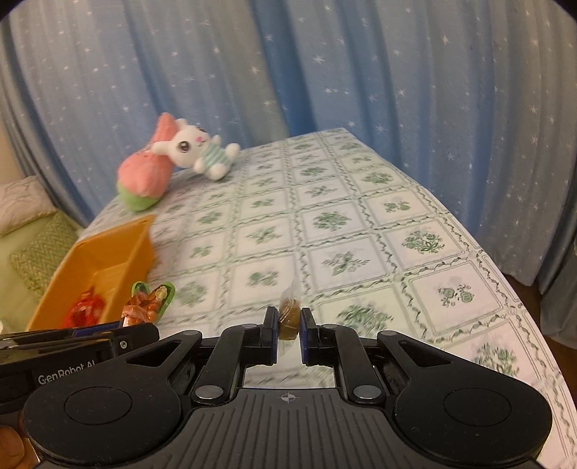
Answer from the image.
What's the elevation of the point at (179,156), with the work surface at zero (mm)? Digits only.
92
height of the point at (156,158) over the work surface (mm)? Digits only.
105
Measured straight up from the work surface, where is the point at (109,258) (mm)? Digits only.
20
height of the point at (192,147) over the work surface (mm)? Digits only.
97
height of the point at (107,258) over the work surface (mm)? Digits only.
21
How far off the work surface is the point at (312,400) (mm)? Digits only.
165
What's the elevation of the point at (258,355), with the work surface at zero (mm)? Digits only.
146
